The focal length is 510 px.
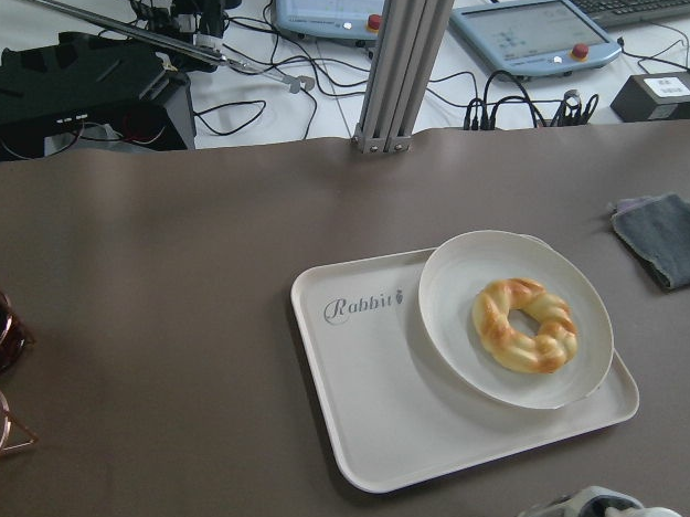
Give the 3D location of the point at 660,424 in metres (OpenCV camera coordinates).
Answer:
(0.305, 0.161, 0.493)

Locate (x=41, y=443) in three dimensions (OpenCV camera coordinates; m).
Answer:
(-0.241, 0.147, 0.404)

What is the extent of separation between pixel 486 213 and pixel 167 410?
41.0 centimetres

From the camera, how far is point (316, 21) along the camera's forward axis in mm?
927

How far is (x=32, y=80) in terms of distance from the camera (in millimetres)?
599

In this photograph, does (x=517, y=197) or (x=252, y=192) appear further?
(x=517, y=197)

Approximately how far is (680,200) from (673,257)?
109mm

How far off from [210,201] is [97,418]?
248mm

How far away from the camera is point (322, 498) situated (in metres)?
0.412

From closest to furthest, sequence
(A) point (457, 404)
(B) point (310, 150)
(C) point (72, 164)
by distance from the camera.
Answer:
1. (A) point (457, 404)
2. (C) point (72, 164)
3. (B) point (310, 150)

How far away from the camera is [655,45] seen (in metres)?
1.116

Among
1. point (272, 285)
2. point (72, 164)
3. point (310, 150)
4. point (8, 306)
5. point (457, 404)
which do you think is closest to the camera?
point (8, 306)

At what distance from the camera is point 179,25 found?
2.643ft

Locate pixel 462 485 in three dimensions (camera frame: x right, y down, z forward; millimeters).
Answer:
(99, 192, 433)

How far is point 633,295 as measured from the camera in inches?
22.78

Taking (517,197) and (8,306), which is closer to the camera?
(8,306)

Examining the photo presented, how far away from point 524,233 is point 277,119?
0.422 m

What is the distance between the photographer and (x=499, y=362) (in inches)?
19.59

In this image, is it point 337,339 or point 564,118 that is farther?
point 564,118

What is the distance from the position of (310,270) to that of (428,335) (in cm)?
13.3

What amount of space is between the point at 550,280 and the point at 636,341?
0.359 ft

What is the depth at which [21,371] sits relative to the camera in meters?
0.432

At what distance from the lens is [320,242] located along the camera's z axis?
0.555m
